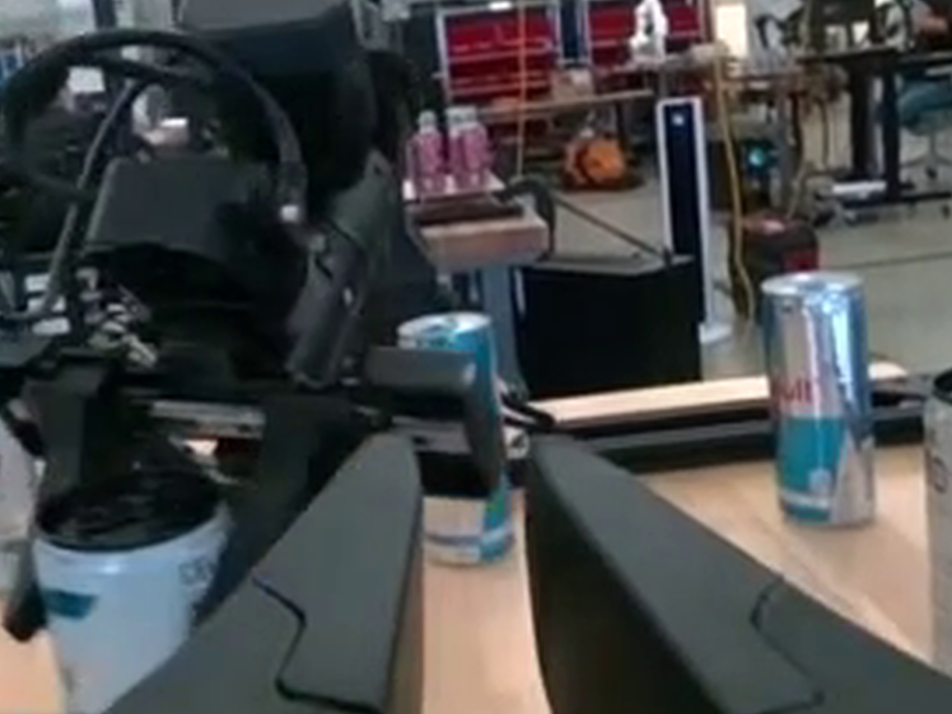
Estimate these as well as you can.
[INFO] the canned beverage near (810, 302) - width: 5.1 centimetres
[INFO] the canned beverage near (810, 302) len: 13.8 centimetres
